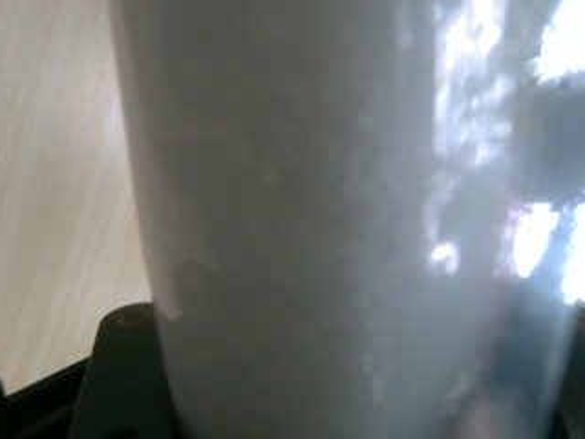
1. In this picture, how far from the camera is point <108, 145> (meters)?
0.236 meters.
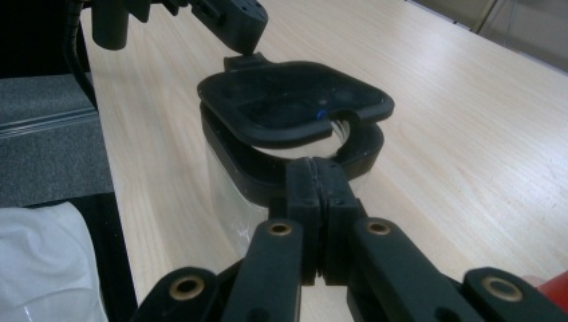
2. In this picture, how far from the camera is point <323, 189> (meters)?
0.083 meters.
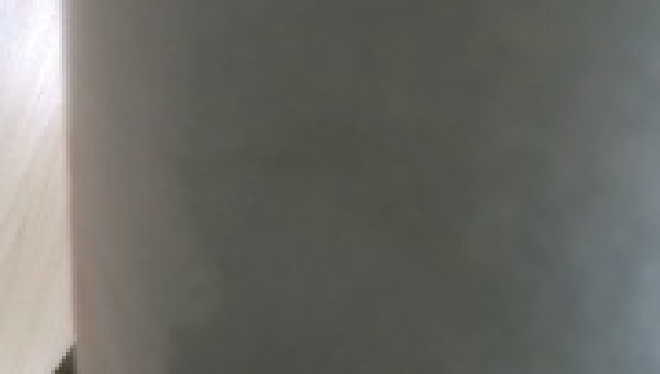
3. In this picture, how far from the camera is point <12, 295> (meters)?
0.300 meters.
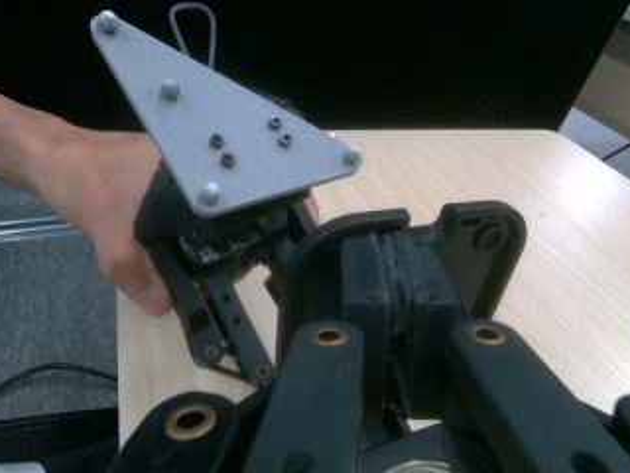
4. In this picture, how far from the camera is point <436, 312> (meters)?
0.074 meters.
